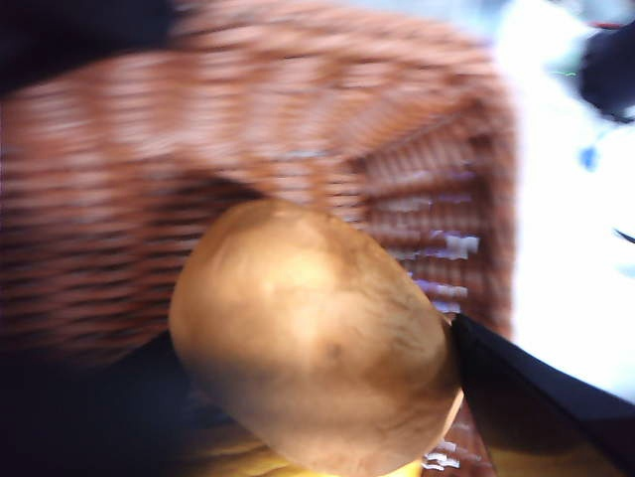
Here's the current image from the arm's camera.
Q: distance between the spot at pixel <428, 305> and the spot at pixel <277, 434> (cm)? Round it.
About 5 cm
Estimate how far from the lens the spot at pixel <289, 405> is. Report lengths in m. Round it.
About 0.10 m
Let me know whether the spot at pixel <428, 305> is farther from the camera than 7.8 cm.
Yes
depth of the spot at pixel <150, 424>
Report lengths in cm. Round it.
About 10 cm
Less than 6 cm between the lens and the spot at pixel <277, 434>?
No
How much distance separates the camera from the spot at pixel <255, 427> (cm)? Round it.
About 11 cm
